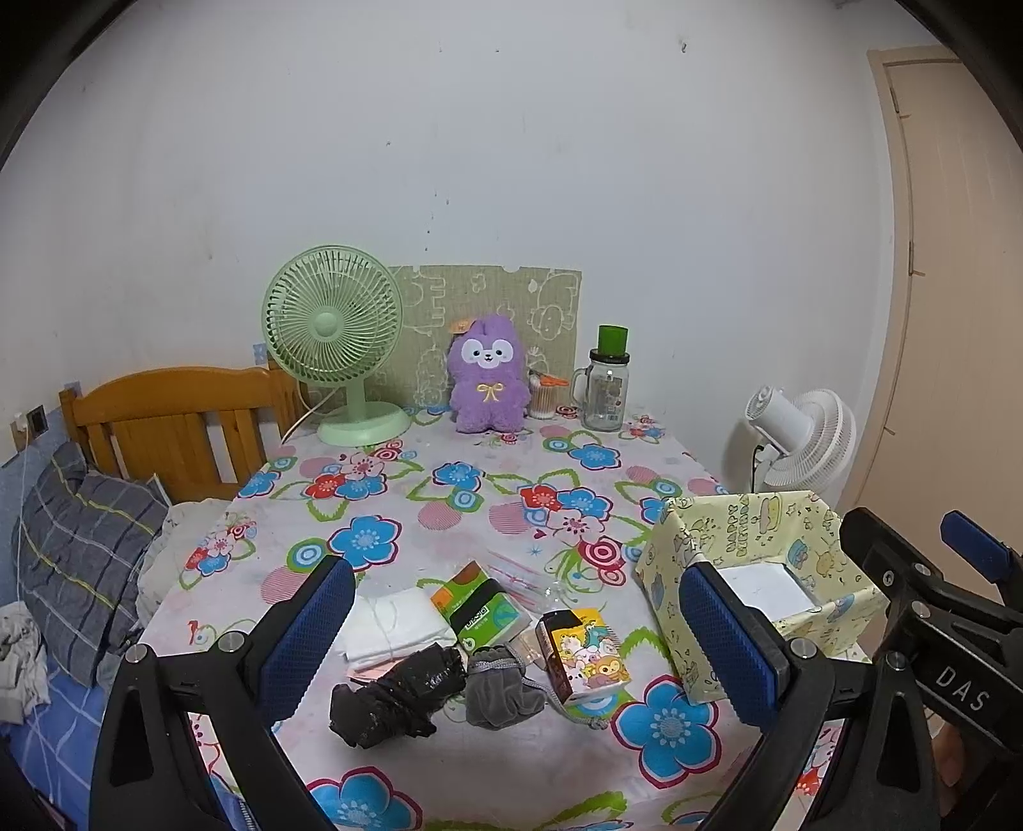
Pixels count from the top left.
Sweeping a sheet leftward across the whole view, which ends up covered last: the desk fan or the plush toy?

the desk fan

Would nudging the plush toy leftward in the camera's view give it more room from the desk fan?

no

